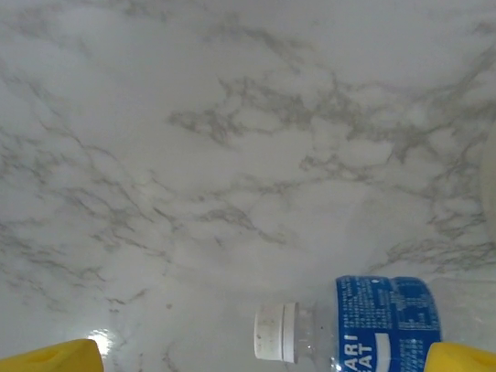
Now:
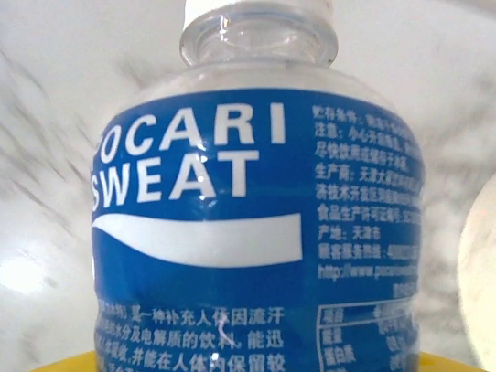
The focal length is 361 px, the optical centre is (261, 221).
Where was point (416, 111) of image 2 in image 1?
[429, 73]
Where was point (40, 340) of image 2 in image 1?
[176, 355]
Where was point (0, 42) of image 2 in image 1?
[72, 132]
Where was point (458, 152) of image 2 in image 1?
[479, 95]
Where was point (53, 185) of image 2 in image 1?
[147, 229]
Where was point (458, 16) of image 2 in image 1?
out of view
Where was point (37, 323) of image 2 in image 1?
[169, 342]
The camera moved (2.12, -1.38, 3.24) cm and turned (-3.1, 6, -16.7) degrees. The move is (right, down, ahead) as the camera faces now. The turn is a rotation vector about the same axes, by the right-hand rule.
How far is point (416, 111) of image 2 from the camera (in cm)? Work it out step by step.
Match in image 1: (429, 73)
Lens distortion: small
With the camera's turn undone = (429, 73) rotated by (3.1, -6, 16.7) degrees = (425, 106)
Parallax in x = 425 - 416 = 9 px, too small to triangulate
Depth by eye ≈ 25.2 cm
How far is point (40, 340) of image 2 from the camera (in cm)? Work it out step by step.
Match in image 1: (176, 355)
Lens distortion: small
With the camera's turn undone = (176, 355) rotated by (3.1, -6, 16.7) degrees = (104, 302)
Parallax in x = 104 - 40 = 64 px
Pixels from centre = 104 - 261 = -157 px
Depth = (focal length × move right - pixels from centre × move ahead) / parallax = (361 × 2.12 - (-157) × 3.24) / 64 = (765.32 - (-508.68)) / 64 = 1274 / 64 = 19.9 cm
